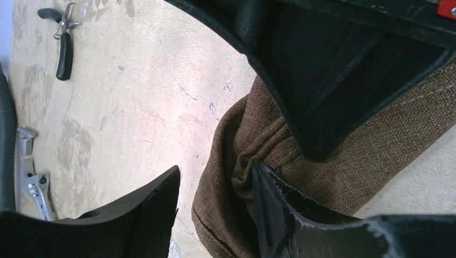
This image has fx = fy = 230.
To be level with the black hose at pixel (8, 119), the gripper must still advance 19 cm.
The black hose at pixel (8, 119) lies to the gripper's left.
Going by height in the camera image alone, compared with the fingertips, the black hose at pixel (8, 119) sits higher.
